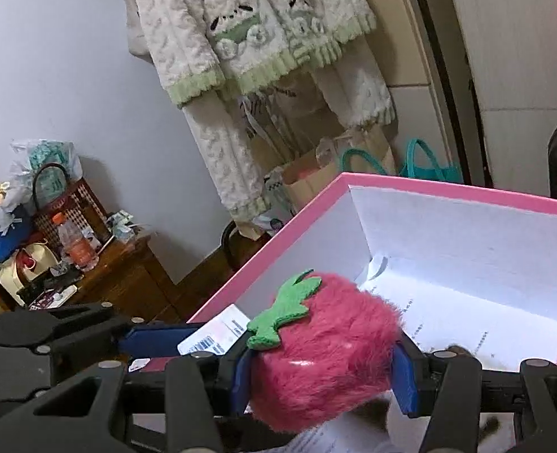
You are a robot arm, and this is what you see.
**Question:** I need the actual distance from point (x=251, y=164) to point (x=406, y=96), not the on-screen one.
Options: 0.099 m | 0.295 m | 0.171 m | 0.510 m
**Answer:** 0.510 m

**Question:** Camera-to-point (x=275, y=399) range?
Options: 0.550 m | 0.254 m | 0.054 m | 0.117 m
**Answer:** 0.117 m

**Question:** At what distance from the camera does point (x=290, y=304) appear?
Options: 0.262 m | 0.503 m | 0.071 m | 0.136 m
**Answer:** 0.136 m

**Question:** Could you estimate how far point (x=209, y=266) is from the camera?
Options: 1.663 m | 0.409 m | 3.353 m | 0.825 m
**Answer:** 1.663 m

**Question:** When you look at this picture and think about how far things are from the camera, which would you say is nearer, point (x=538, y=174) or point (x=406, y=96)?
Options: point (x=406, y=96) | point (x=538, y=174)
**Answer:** point (x=538, y=174)

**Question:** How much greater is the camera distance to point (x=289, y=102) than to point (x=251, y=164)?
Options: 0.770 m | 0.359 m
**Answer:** 0.359 m

